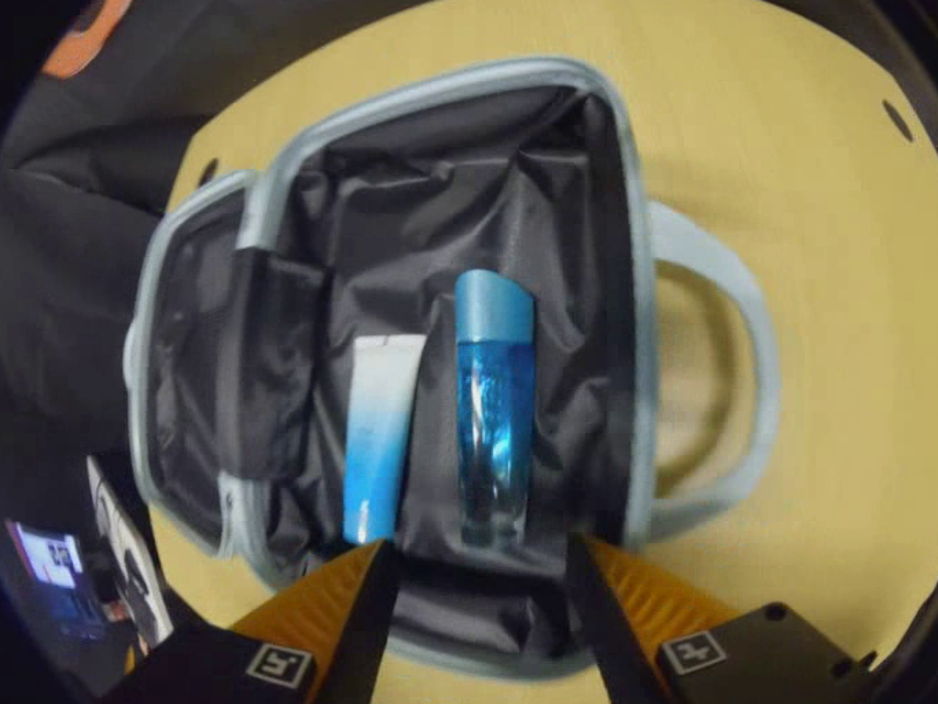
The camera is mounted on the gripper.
**Question:** Tell me: the blue cap at column 496, row 305 or the small teal tube at column 386, row 354, which is nearer the camera? Reply in plain English.
**Answer:** It's the blue cap.

**Question:** Is the blue cap at column 496, row 305 more than 1.9 centimeters wide, edge to edge? (yes/no)
**Answer:** yes

